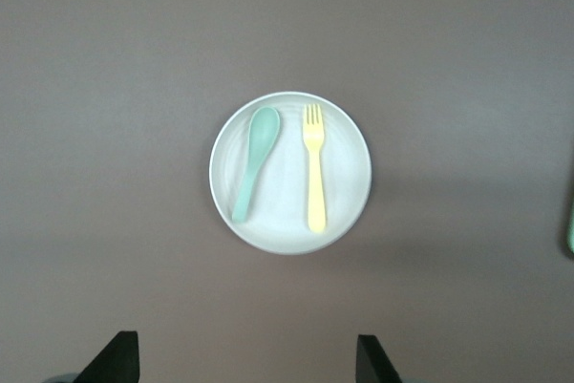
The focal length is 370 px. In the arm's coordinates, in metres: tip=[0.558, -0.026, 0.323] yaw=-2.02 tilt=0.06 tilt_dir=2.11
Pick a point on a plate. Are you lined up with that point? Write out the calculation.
Plate: pixel (275, 227)
Spot straight below the gripper: (271, 228)
Gap right in the image ≈ 0.004 m
Gap up in the image ≈ 0.000 m
Image right, in the arm's axes = (cos(yaw), sin(yaw)) = (cos(-2.02), sin(-2.02)) = (-0.434, -0.901)
Image up, in the arm's axes = (-sin(yaw), cos(yaw)) = (0.901, -0.434)
Move = gap right × image right + gap up × image up = 0.004 × (-0.434, -0.901) + 0.000 × (0.901, -0.434) = (-0.002, -0.004) m
Goal = tip + move = (0.558, -0.026) + (-0.002, -0.004) = (0.556, -0.030) m
Length of the move = √((-0.002)² + (-0.004)²) = 0.004 m
Lined up (within 0.02 m)? 0.004 < 0.02, so yes
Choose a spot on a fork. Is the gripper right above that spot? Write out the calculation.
Fork: pixel (313, 135)
Spot straight below the gripper: (271, 228)
Gap right in the image ≈ 0.055 m
Gap up in the image ≈ 0.118 m
Image right, in the arm's axes = (cos(yaw), sin(yaw)) = (cos(-2.02), sin(-2.02)) = (-0.434, -0.901)
Image up, in the arm's axes = (-sin(yaw), cos(yaw)) = (0.901, -0.434)
Move = gap right × image right + gap up × image up = 0.055 × (-0.434, -0.901) + 0.118 × (0.901, -0.434) = (0.082, -0.101) m
Goal = tip + move = (0.558, -0.026) + (0.082, -0.101) = (0.640, -0.127) m
Length of the move = √(0.082² + (-0.101)²) = 0.130 m
Lined up (within 0.02 m)? 0.130 ≥ 0.02, so no
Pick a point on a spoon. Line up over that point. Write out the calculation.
Spoon: pixel (265, 122)
Spot straight below the gripper: (271, 228)
Gap right in the image ≈ -0.005 m
Gap up in the image ≈ 0.134 m
Image right, in the arm's axes = (cos(yaw), sin(yaw)) = (cos(-2.02), sin(-2.02)) = (-0.434, -0.901)
Image up, in the arm's axes = (-sin(yaw), cos(yaw)) = (0.901, -0.434)
Move = gap right × image right + gap up × image up = -0.005 × (-0.434, -0.901) + 0.134 × (0.901, -0.434) = (0.123, -0.054) m
Goal = tip + move = (0.558, -0.026) + (0.123, -0.054) = (0.681, -0.080) m
Length of the move = √(0.123² + (-0.054)²) = 0.134 m
Lined up to begin with (within 0.02 m)? 0.134 ≥ 0.02, so no
